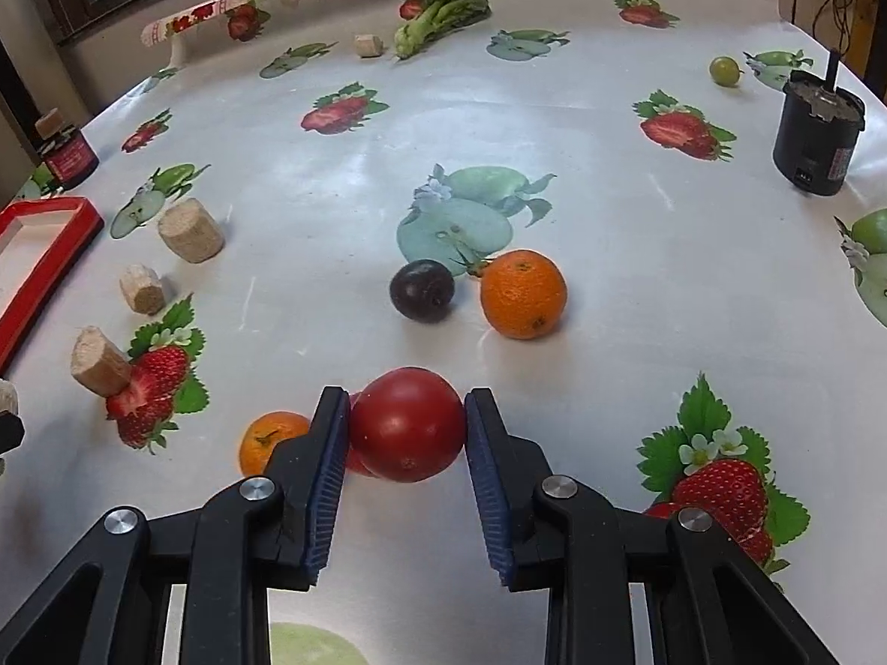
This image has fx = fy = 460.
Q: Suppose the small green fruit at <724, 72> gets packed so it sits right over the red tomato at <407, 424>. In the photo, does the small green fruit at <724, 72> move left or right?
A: Left.
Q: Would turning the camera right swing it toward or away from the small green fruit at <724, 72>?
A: Toward.
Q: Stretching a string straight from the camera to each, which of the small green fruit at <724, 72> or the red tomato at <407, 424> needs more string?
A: The small green fruit.
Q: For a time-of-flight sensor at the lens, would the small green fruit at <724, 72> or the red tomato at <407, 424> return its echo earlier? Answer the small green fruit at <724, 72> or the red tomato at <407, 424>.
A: The red tomato.
